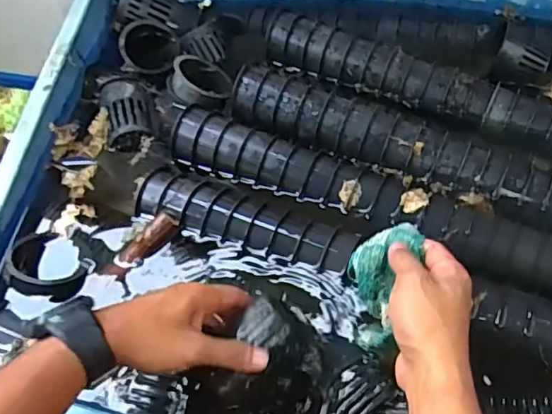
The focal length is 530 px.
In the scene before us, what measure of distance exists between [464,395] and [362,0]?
624 millimetres

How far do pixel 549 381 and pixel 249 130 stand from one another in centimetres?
41.9

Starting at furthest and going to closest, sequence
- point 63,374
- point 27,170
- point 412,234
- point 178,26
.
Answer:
point 178,26 > point 27,170 > point 412,234 > point 63,374

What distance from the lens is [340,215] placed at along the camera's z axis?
58.4 cm

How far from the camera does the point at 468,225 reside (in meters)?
0.547

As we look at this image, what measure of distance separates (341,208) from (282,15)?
28.1cm

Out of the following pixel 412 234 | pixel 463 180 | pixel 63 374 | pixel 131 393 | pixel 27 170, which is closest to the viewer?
pixel 63 374

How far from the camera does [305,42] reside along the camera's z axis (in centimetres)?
69.9

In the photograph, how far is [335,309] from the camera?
0.518 meters

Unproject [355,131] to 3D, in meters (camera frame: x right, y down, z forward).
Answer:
(0.092, -0.084, 0.608)

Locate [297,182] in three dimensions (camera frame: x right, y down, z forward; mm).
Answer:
(26, -26, 604)

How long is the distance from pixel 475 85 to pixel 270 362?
42.0cm

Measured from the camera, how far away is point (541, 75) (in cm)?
65.4

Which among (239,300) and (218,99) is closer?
(239,300)

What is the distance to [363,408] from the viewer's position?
459 mm

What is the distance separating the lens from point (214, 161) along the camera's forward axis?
0.638 m

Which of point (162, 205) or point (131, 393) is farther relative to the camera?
point (162, 205)

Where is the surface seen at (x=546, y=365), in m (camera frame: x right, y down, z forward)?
(0.249, 0.146, 0.447)

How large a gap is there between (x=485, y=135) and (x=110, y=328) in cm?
46.9

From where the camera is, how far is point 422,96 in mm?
651

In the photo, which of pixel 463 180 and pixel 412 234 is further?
pixel 463 180

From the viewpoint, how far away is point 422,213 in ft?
1.835

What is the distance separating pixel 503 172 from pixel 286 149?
244 mm
